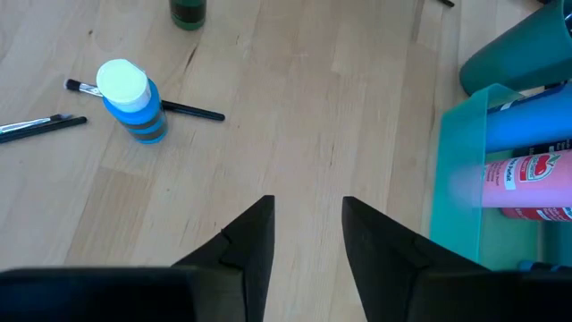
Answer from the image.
With two side-by-side cameras at this spot, which would have the smaller pixel offset between views: the green bottle at 195,16 or the blue bottle at 131,99?
the green bottle
Does the blue bottle at 131,99 miss out on being the less distant of it and the green bottle at 195,16 from the lens?
no
